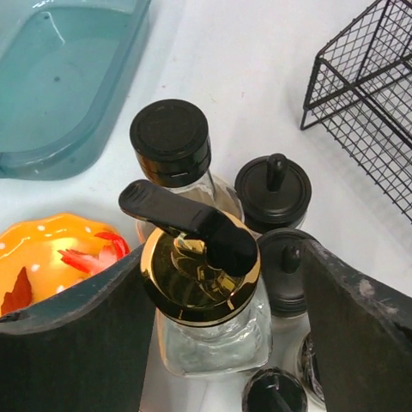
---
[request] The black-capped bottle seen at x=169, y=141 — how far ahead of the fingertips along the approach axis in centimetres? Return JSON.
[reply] {"result_cm": 2.7}
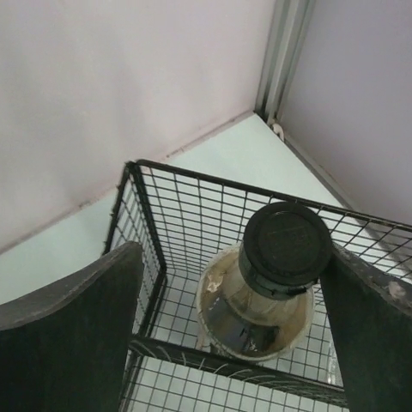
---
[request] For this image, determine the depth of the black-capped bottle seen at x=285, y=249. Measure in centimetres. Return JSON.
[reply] {"result_cm": 11.7}
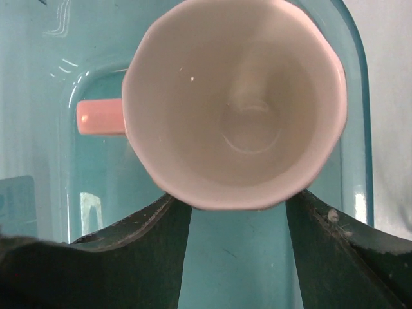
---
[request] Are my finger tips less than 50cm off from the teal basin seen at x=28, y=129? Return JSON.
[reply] {"result": true}
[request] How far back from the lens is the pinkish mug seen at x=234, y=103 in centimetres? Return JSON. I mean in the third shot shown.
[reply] {"result_cm": 15.2}
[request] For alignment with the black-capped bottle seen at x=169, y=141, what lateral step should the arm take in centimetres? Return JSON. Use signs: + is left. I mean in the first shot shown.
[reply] {"left_cm": 2.3}
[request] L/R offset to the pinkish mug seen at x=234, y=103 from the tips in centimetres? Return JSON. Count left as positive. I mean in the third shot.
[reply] {"left_cm": 0.2}
